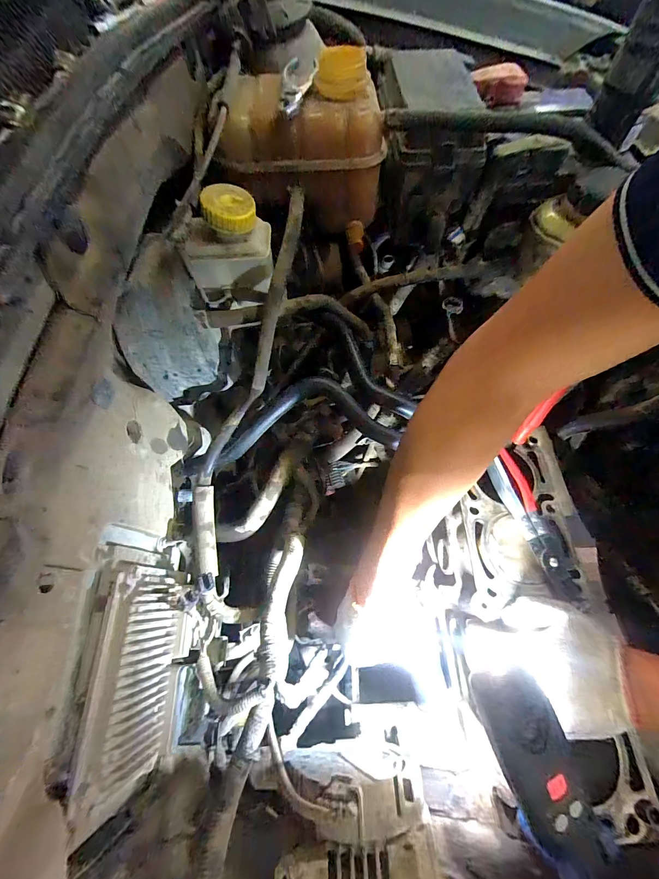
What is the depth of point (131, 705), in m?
0.299
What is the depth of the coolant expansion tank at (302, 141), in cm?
41.3
